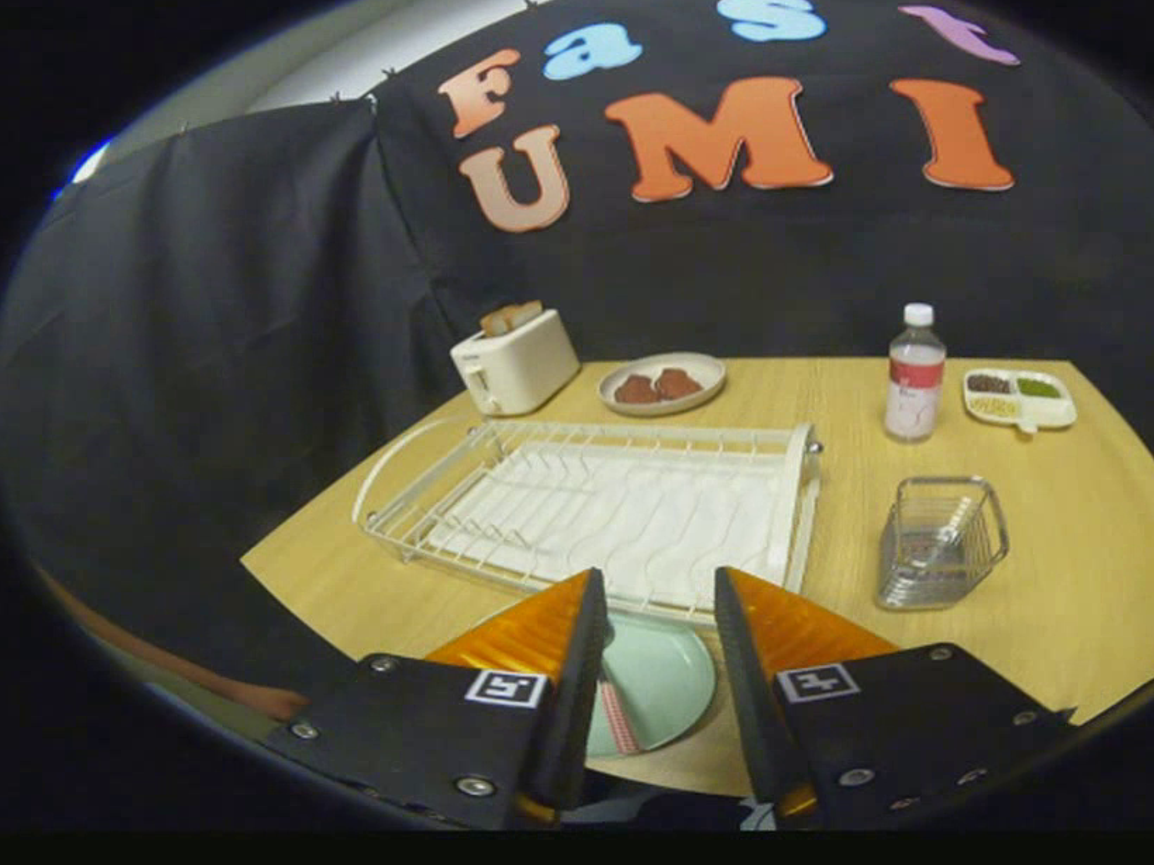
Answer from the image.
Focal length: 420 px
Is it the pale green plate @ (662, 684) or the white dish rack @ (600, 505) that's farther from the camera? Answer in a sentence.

Between the pale green plate @ (662, 684) and the white dish rack @ (600, 505), the greater distance from the camera belongs to the white dish rack.

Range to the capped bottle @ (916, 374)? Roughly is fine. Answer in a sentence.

From the lens, the capped bottle @ (916, 374) is about 365 millimeters away.

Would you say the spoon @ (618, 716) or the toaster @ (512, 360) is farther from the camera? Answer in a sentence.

Of the spoon @ (618, 716) and the toaster @ (512, 360), the more remote from the camera is the toaster.

